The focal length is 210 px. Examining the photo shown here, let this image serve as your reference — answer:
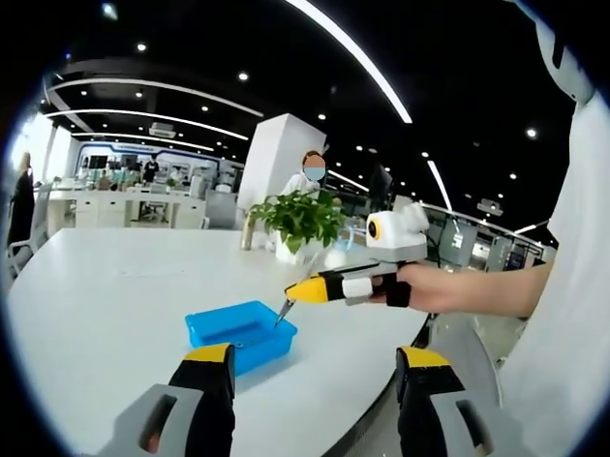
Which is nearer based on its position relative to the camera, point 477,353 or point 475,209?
point 477,353

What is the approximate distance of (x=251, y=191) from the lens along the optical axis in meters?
3.435

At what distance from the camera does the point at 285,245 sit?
0.884m

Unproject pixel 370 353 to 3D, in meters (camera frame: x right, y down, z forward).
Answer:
(0.137, 0.265, 0.358)

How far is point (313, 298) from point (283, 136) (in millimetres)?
3277

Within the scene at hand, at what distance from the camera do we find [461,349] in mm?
213

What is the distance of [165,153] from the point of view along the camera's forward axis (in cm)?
421.1

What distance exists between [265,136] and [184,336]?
3.624 meters

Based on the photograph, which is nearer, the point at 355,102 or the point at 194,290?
the point at 194,290

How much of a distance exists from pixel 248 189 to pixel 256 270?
3043mm

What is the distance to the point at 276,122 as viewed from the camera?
3.195 meters

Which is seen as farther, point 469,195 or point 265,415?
point 469,195

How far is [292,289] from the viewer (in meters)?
0.234

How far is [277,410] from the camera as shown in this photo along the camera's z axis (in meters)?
0.195

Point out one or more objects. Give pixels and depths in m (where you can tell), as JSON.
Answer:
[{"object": "thin metal tweezers", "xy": [284, 311]}, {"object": "shallow blue plastic tray", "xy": [268, 349], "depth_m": 0.286}]

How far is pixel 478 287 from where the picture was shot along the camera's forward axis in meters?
0.174

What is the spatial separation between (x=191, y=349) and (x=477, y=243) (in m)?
5.991

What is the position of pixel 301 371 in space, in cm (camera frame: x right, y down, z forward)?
(-0.9, 24.1, 28.6)
